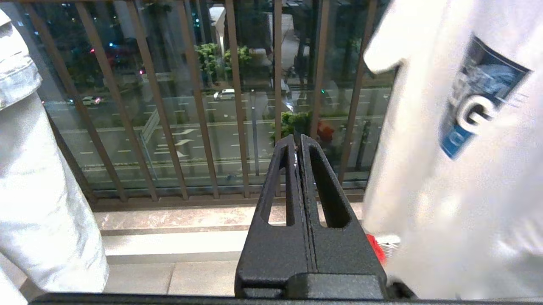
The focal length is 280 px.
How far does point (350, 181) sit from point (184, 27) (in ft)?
2.87

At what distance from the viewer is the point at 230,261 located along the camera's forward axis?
132.5 centimetres

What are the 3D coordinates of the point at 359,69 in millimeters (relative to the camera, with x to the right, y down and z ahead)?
(284, -280, 887)

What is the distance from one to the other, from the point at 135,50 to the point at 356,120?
2.553 feet

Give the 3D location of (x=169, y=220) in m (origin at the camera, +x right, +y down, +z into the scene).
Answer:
(-0.447, 0.283, 1.206)

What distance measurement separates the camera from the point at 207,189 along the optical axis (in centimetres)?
122.4

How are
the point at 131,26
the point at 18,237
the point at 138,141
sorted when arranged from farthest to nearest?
the point at 138,141 → the point at 131,26 → the point at 18,237

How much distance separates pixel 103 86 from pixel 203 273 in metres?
0.90

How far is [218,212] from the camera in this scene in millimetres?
1226

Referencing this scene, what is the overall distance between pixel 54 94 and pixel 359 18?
40.09 inches

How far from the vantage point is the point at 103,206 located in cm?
122.8

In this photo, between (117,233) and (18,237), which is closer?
(18,237)

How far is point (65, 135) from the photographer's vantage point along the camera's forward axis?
3.397 feet

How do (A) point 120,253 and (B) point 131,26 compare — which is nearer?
(B) point 131,26

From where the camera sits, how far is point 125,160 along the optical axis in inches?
43.84

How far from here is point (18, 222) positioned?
53.8cm

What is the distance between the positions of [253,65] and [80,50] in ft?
1.74

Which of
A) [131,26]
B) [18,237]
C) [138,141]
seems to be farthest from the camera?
[138,141]

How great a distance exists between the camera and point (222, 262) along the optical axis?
1327mm

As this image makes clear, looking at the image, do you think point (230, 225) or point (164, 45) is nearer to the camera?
point (164, 45)

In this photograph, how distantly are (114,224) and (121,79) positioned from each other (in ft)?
2.16

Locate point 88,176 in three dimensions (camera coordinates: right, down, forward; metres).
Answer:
(-0.773, 0.084, 1.165)

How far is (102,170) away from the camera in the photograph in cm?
114.3
